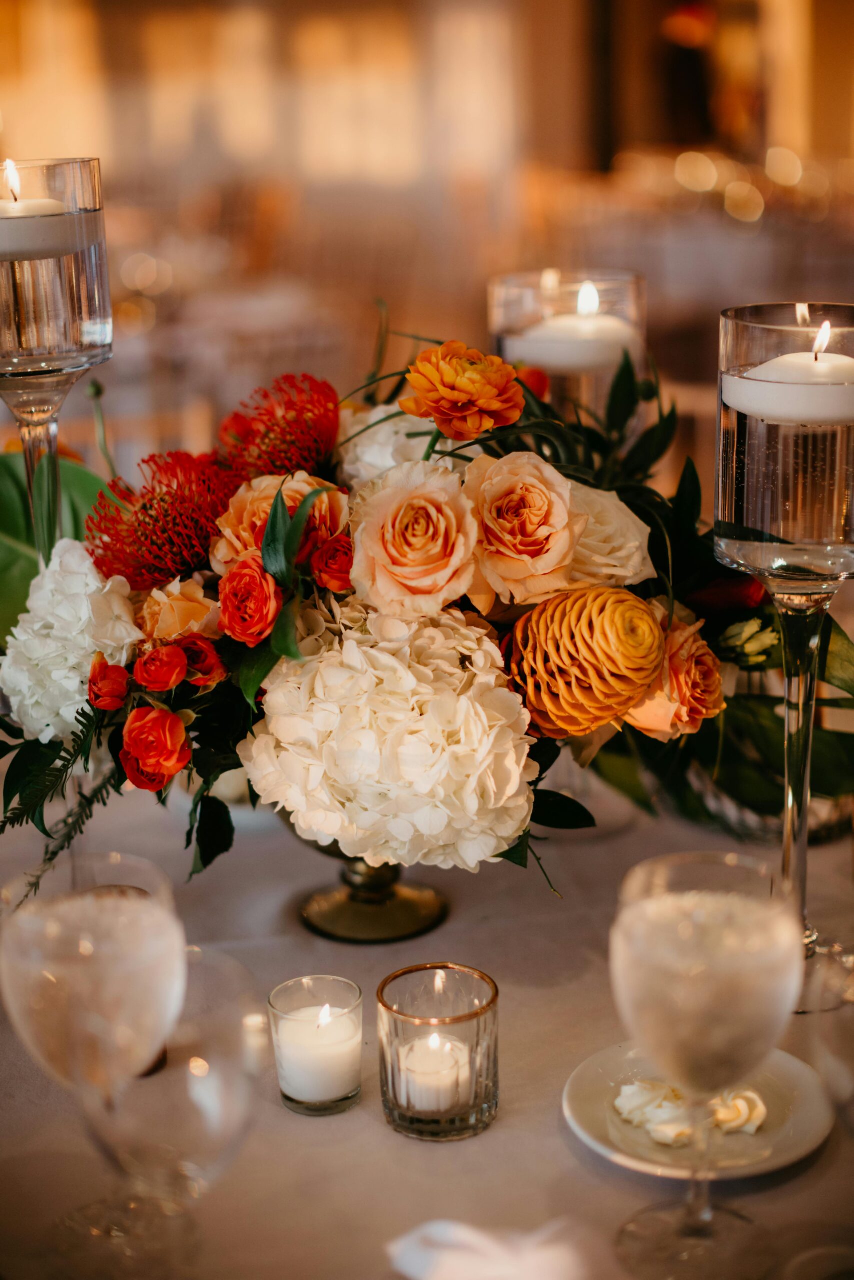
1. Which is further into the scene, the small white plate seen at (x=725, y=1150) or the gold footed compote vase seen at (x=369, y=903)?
the gold footed compote vase
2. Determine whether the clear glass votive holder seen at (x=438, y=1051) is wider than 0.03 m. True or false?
true
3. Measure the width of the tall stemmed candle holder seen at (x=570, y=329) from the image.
0.117 m
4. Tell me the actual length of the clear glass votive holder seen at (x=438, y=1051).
0.089 m
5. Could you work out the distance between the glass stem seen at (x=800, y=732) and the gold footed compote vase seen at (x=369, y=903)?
0.291 m
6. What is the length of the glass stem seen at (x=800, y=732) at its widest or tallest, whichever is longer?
0.200 m
